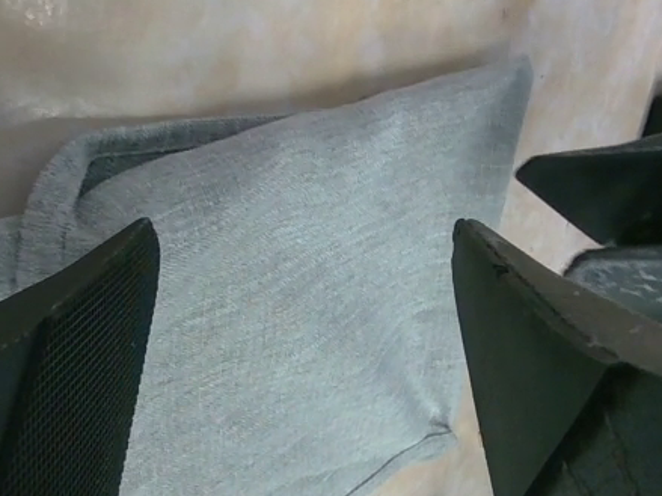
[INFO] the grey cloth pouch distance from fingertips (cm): 15.7
